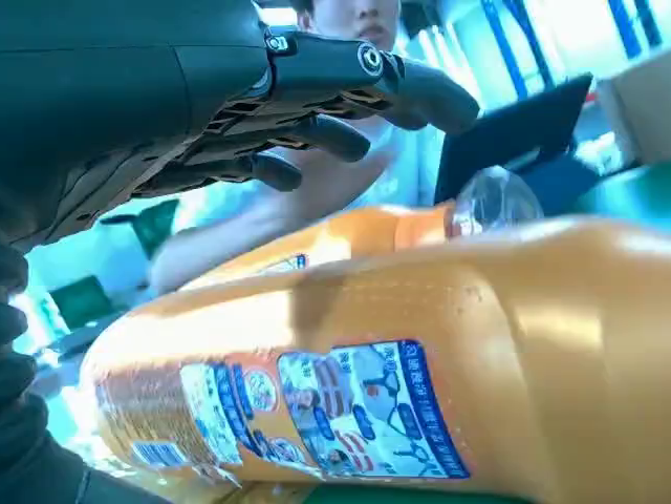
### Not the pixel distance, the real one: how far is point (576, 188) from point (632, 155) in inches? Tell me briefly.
About 3.2 in, straight-line.

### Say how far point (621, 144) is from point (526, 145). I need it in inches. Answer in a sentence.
I get 5.1 in.

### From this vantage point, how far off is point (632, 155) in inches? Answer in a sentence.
The depth is 19.7 in.

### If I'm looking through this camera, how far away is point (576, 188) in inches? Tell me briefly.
Somewhere near 19.3 in.

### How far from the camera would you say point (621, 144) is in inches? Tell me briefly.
Maybe 19.8 in.

